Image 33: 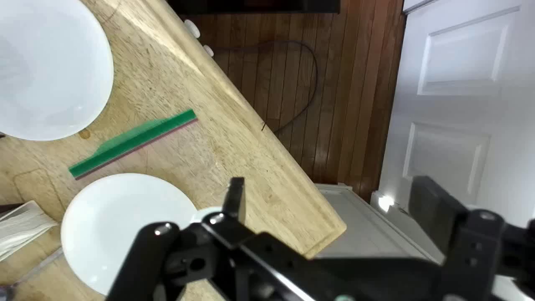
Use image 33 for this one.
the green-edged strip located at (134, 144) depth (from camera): 384 millimeters.
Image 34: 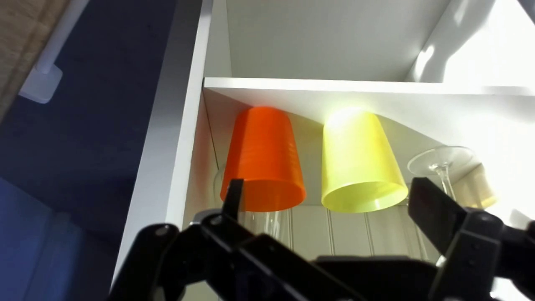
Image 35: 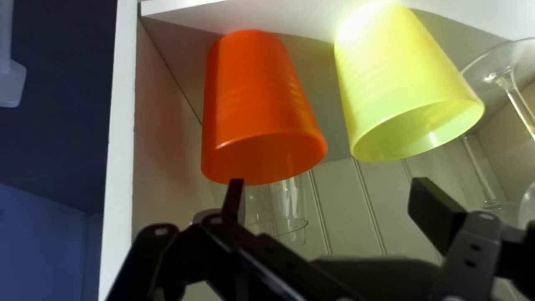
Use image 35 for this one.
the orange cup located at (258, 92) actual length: 102 millimeters.
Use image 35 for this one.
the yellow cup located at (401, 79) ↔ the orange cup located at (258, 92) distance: 78 millimeters.
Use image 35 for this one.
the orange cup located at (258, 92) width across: 64 millimeters.
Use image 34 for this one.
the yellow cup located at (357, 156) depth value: 267 millimeters.
